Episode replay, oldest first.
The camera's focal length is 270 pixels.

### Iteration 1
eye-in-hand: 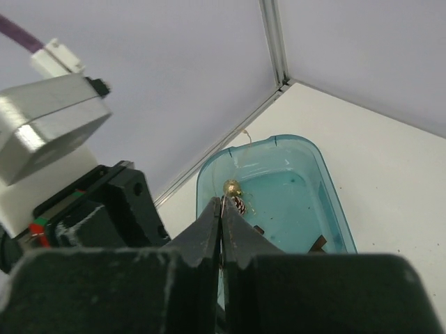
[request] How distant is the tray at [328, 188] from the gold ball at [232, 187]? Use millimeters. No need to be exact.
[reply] roughly 203mm
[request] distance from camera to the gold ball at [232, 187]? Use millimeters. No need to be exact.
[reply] roughly 591mm
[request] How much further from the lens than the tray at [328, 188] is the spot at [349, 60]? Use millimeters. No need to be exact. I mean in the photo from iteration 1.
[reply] roughly 128mm
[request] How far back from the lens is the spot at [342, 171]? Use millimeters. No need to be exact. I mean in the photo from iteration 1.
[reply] roughly 562mm

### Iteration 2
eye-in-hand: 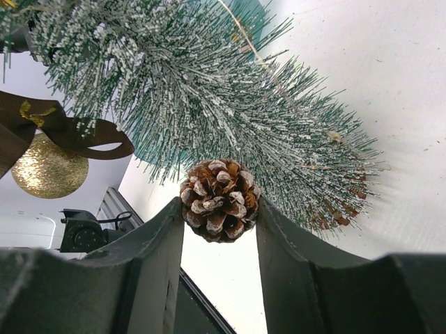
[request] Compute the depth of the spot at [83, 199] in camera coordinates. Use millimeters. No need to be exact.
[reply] roughly 809mm
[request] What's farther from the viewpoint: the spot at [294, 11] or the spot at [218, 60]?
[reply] the spot at [294, 11]
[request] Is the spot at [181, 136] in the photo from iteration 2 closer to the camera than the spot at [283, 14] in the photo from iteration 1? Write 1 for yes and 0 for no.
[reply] 1
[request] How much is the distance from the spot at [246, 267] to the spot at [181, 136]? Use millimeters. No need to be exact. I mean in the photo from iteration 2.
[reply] roughly 82mm
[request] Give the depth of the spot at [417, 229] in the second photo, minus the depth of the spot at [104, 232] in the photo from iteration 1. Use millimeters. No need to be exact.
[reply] 82mm
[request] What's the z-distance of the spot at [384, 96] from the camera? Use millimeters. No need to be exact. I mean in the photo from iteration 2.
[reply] roughly 275mm
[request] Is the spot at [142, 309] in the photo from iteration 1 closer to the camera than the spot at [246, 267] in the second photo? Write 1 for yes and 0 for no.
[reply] 1
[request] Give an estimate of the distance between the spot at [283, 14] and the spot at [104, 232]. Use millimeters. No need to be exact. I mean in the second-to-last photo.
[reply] roughly 681mm
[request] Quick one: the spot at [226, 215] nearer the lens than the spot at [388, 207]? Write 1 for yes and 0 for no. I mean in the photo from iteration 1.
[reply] 1
